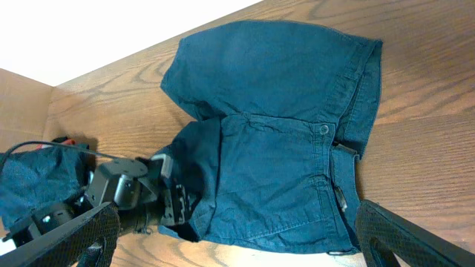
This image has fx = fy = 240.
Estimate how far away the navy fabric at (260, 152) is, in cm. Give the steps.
Actual size ≈ 48.1 cm
Edges: (248, 247), (279, 21)
Size in pixels = √((279 − 248)² + (247 − 21)²) = 228 px
Distance from the camera = focal length × actual size / size in pixels = 240 × 48.1 / 228 = 50.6 cm
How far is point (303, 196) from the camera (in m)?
0.429
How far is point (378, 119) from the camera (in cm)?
41.2
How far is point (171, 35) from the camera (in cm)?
71.0
